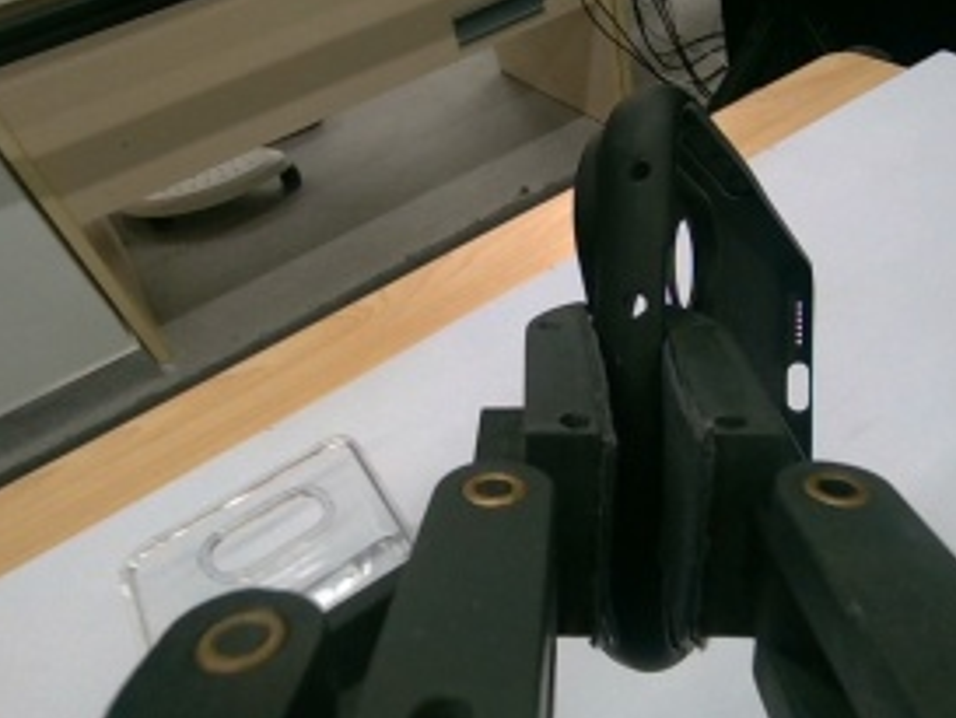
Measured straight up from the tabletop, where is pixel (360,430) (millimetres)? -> 0 mm.
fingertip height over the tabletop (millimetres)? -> 229 mm.
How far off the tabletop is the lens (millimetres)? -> 313 mm.
